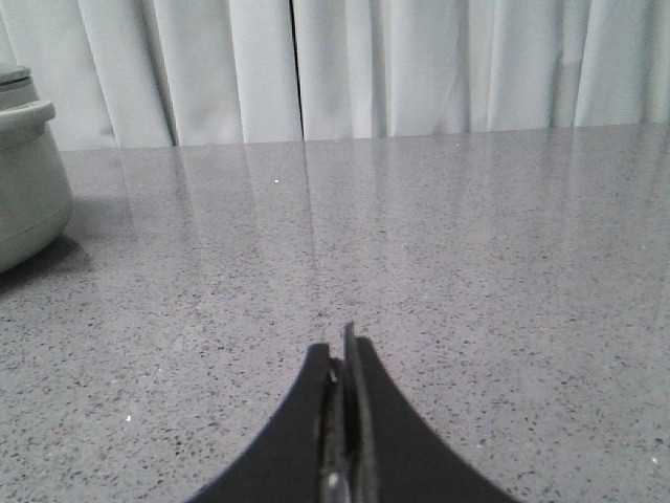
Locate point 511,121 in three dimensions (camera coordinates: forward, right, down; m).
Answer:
(0.738, 0.256, -0.168)

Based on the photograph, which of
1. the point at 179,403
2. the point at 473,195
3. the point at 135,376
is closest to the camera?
the point at 179,403

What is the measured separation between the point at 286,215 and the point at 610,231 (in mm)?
272

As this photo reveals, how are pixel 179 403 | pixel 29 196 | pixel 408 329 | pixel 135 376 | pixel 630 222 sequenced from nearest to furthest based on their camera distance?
1. pixel 179 403
2. pixel 135 376
3. pixel 408 329
4. pixel 29 196
5. pixel 630 222

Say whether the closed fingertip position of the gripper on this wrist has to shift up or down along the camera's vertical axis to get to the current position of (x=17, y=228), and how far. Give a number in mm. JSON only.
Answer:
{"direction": "up", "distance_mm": 39}

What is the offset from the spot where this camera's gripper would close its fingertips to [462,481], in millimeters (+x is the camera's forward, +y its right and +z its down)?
(-52, 13, -2)

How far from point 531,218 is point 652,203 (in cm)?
11.0

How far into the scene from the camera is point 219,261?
39.8 centimetres

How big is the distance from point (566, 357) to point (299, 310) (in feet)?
0.500

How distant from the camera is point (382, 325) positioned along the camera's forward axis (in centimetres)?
30.3

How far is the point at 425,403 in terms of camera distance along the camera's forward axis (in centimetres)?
24.0

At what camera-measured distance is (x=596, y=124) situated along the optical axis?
73.2 centimetres

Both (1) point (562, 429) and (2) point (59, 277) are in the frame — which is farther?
(2) point (59, 277)

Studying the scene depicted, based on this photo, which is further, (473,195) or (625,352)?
(473,195)

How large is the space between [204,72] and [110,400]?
0.583m

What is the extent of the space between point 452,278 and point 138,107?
592 mm

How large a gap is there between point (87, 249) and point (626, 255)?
0.418 meters

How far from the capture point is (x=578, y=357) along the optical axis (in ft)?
0.865

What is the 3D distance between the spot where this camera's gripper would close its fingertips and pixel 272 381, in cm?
15.5

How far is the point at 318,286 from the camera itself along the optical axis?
35.0 cm

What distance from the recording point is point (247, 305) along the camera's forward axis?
333 millimetres

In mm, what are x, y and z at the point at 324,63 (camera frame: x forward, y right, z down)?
(723, -11, -246)

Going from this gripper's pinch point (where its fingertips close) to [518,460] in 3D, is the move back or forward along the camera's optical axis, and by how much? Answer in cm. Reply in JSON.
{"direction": "forward", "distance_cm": 9.1}

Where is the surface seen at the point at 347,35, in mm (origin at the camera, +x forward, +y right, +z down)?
(710, 21, -279)

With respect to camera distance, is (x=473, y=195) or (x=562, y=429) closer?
(x=562, y=429)

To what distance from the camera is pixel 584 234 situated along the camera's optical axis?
401 mm

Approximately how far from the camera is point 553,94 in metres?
0.721
